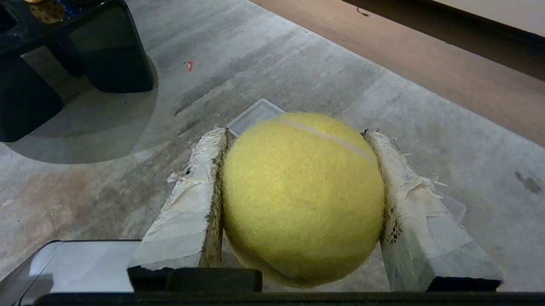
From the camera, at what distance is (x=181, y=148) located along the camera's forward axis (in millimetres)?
900

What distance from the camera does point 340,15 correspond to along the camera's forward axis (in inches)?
50.65

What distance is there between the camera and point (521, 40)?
1.068 m

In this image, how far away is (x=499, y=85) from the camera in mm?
960

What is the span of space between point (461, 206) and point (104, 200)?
976mm

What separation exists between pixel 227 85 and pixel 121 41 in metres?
0.374

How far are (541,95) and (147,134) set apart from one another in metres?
1.361

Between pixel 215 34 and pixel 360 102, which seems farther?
pixel 215 34

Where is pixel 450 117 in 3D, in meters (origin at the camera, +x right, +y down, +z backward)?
(0.588, -0.123, -0.891)

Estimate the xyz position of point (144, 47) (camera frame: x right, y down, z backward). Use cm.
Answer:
(-58.4, -49.2, -124.2)

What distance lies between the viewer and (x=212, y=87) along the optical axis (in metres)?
1.056

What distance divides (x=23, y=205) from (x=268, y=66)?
3.088ft

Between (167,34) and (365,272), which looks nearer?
(365,272)

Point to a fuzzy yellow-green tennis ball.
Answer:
(302,195)

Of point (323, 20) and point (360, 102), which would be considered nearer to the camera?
point (360, 102)

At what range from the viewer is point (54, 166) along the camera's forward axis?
2.960 ft

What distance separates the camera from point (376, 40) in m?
1.158

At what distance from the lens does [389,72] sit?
1.036 meters
